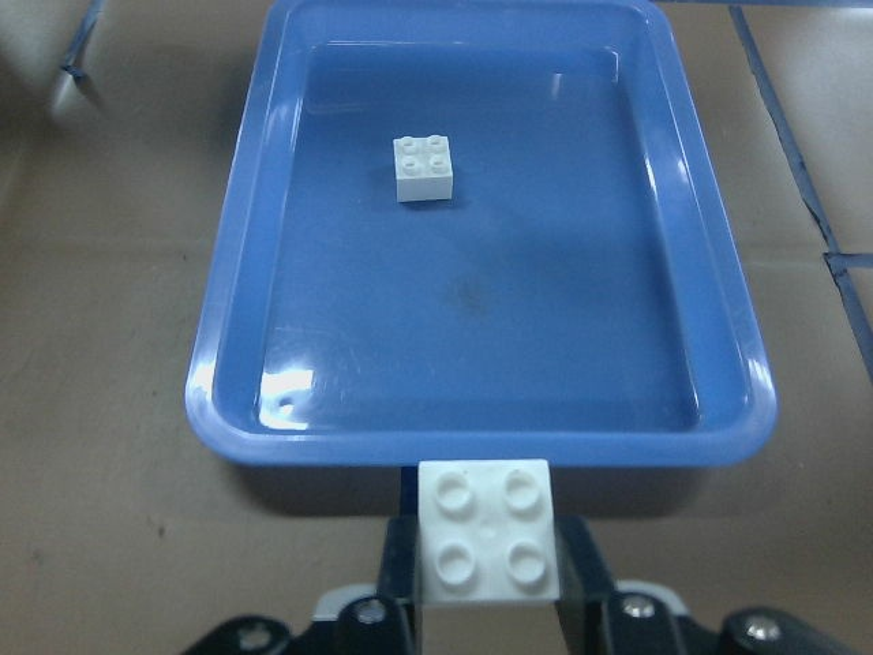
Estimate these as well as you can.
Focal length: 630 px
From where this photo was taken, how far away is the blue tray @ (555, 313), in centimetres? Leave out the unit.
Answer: 33.9
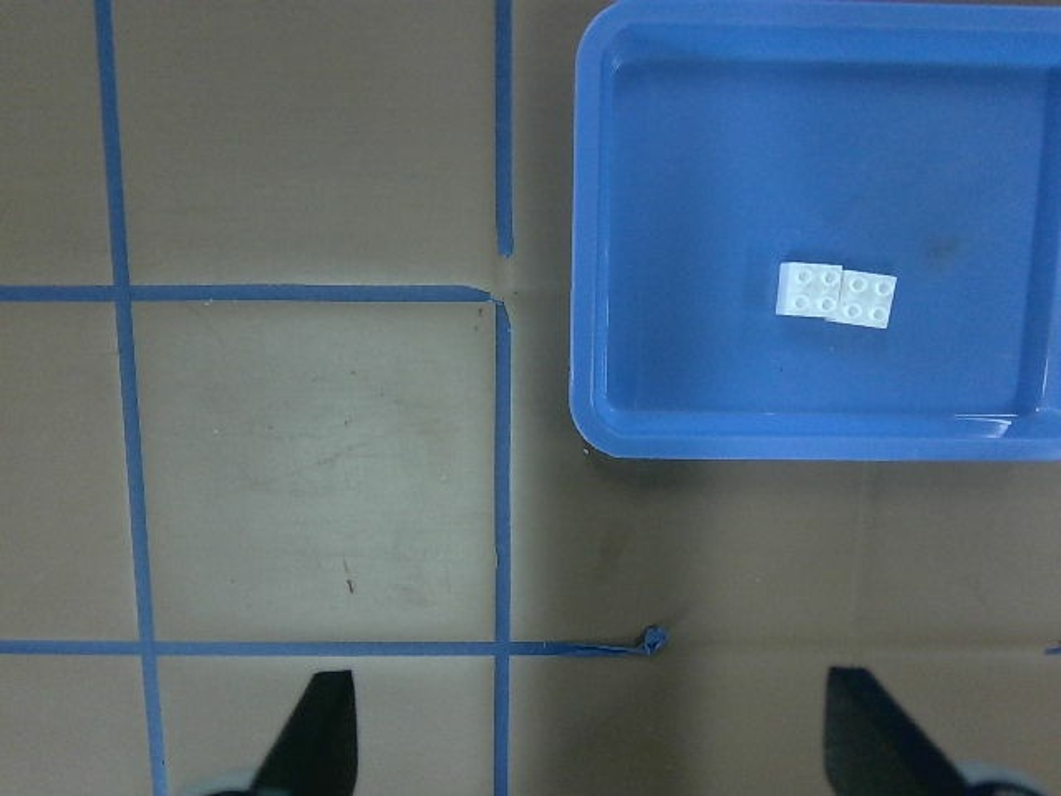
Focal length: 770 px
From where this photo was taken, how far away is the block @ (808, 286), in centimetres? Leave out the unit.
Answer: 46.8
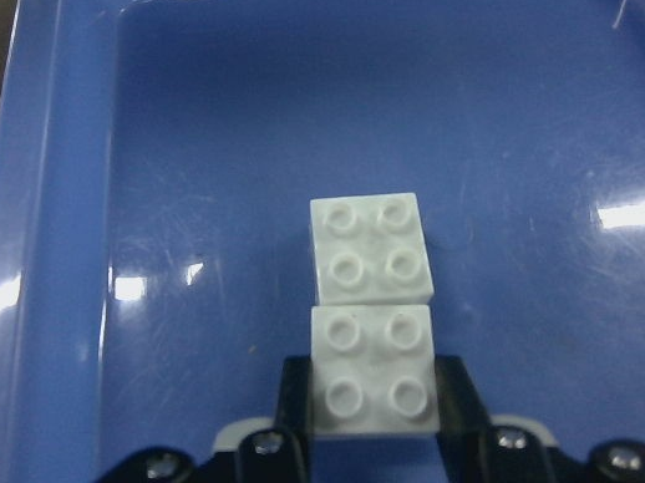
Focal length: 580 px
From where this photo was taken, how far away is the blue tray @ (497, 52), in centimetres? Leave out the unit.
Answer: 22.9
